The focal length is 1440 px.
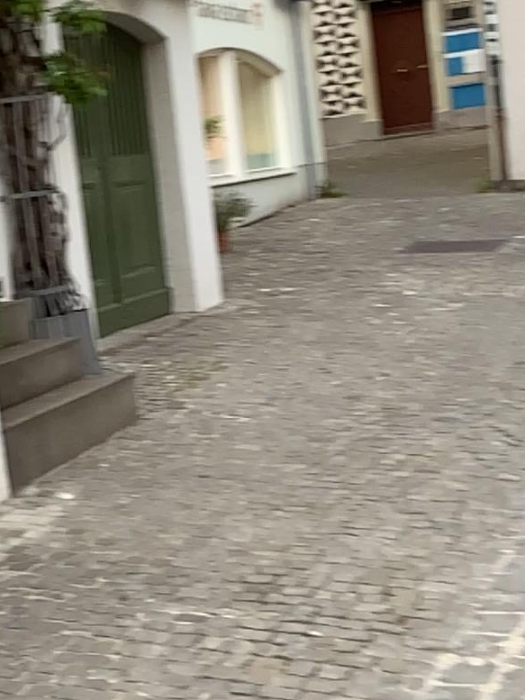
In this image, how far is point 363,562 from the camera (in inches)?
179

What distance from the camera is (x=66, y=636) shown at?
4.04 metres

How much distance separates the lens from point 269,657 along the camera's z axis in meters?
3.82

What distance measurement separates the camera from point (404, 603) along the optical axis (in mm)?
4164

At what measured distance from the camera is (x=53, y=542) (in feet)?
16.0
